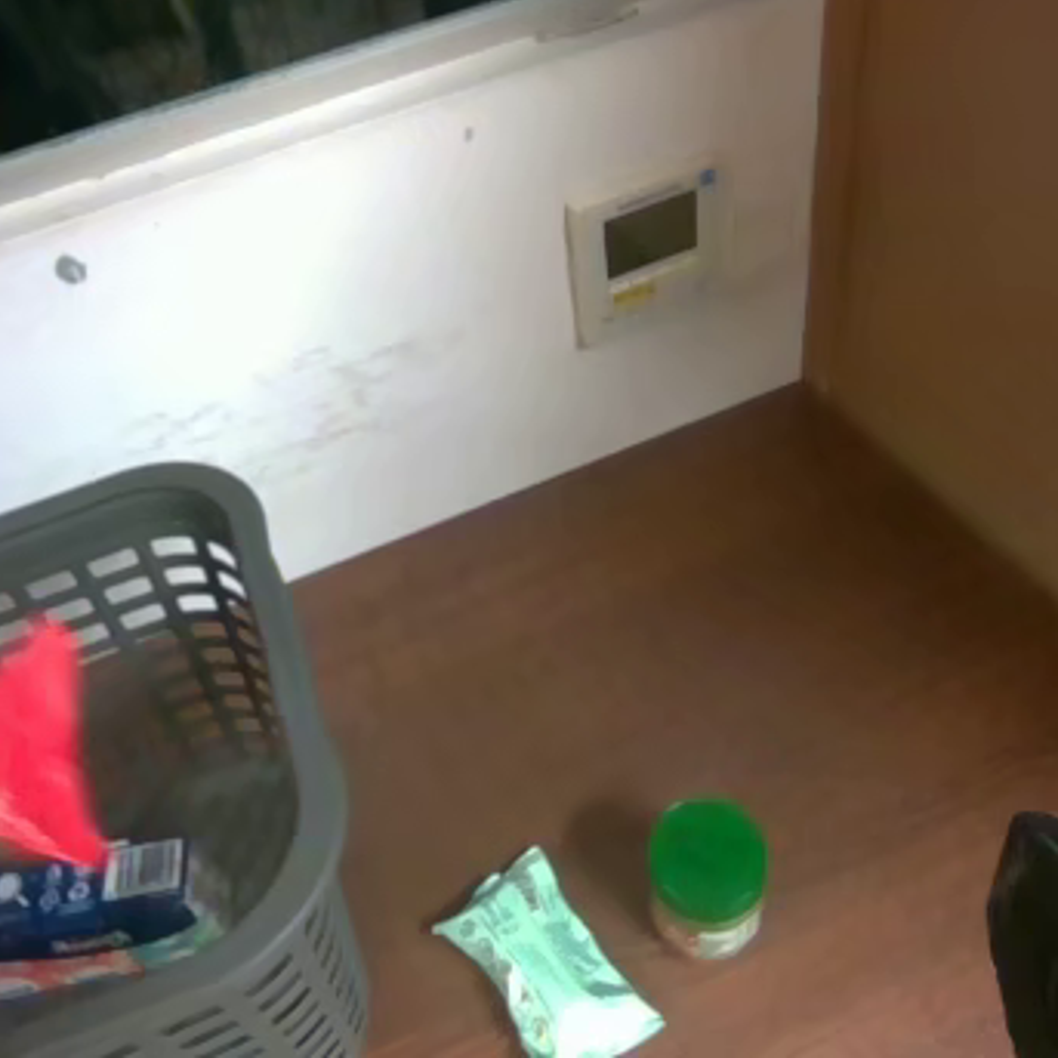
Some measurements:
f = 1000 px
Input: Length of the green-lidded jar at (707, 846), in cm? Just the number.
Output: 9.2
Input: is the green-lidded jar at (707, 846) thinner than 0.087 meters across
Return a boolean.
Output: True
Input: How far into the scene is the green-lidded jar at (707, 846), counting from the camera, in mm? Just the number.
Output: 558
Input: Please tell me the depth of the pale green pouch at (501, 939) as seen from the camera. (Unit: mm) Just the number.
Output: 589
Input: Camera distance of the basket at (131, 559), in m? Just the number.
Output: 0.592
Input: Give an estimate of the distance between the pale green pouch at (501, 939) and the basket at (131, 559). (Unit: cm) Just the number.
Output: 31.3
